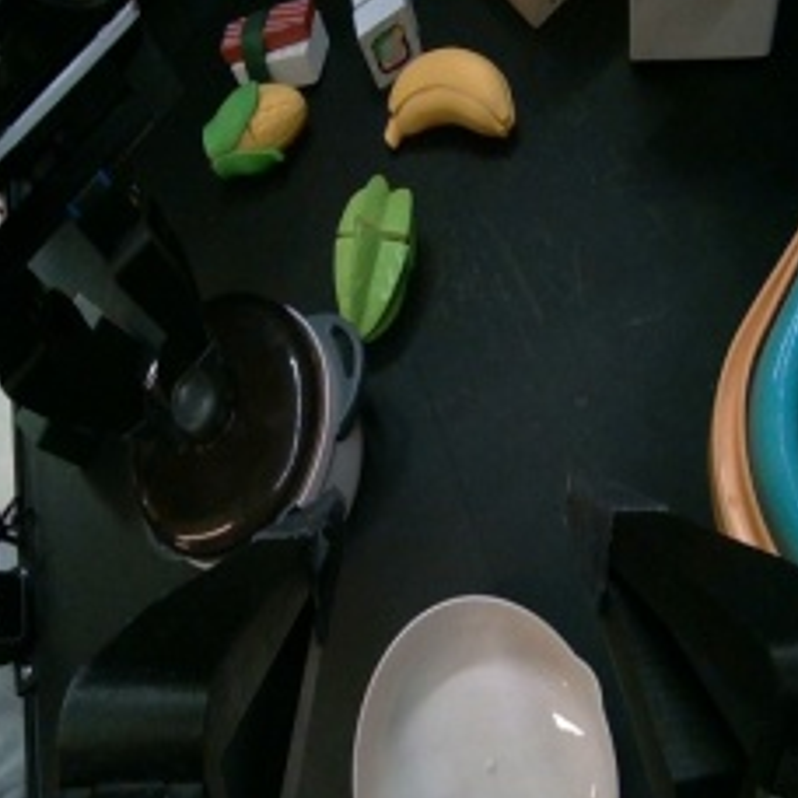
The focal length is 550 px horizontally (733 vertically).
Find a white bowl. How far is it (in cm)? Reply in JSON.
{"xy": [488, 736], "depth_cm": 24.3}
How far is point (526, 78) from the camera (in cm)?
33.4
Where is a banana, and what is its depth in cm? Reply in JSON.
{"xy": [453, 92], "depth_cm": 32.3}
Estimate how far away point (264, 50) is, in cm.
39.6
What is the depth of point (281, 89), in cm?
38.4
